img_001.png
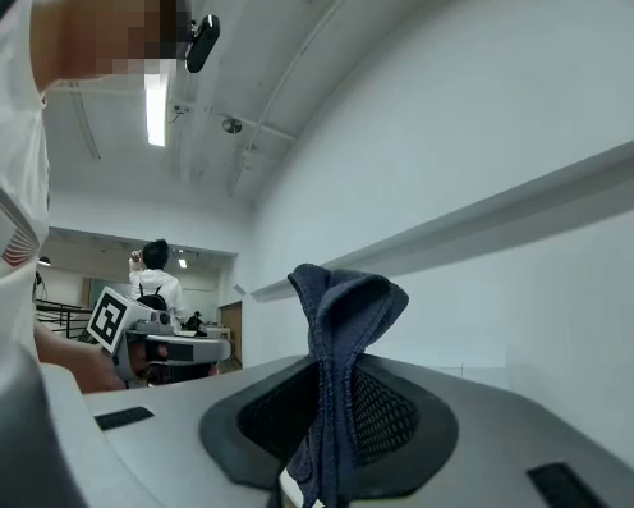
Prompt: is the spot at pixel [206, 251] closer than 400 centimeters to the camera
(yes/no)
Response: Yes.

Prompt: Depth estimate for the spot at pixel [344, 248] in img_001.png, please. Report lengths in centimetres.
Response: 111.6 centimeters.

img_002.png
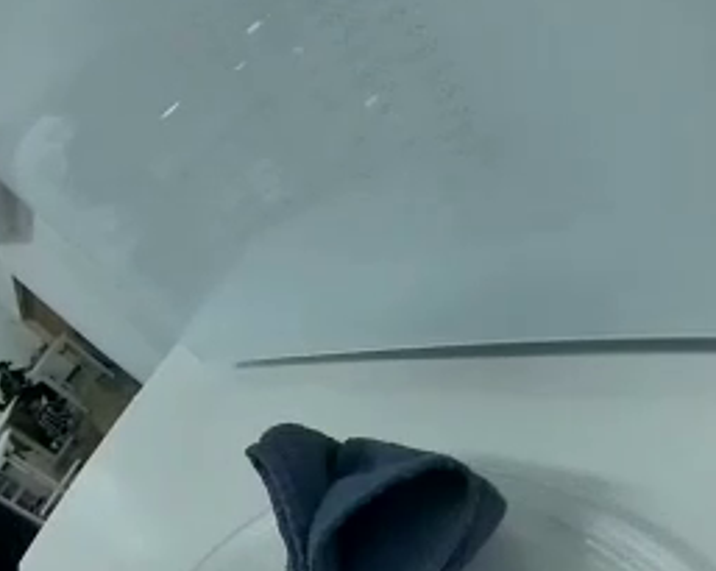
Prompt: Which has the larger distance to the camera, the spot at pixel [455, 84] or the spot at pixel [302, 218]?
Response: The spot at pixel [302, 218].

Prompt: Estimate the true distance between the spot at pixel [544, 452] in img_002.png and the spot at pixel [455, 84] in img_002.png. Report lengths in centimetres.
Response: 12.6 centimeters.

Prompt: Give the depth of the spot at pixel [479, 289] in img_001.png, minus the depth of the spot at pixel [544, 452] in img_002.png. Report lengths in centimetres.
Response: 45.8 centimeters.

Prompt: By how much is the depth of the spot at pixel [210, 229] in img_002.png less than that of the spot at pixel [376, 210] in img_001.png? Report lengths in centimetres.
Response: 74.9 centimeters.

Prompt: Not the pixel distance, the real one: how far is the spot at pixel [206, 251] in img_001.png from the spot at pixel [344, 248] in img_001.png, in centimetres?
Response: 260.0 centimeters.

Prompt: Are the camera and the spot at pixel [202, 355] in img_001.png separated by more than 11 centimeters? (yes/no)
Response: Yes.

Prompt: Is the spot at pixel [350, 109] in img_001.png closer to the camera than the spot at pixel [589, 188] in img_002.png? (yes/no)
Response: No.

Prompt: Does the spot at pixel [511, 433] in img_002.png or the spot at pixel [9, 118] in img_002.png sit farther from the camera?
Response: The spot at pixel [9, 118] in img_002.png.

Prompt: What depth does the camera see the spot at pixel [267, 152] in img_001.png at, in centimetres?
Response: 234.4 centimeters.

